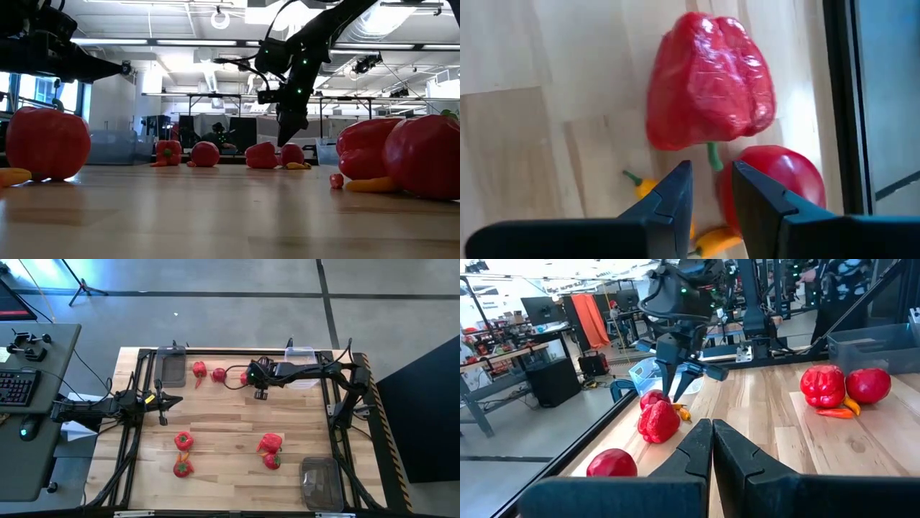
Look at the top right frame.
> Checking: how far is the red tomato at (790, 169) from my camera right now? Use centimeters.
approximately 14 centimeters
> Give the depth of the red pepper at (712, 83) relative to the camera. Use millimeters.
approximately 105 millimeters
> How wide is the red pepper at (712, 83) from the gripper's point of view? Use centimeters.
approximately 7 centimeters
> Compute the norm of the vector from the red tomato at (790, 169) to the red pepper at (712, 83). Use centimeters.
approximately 7 centimeters
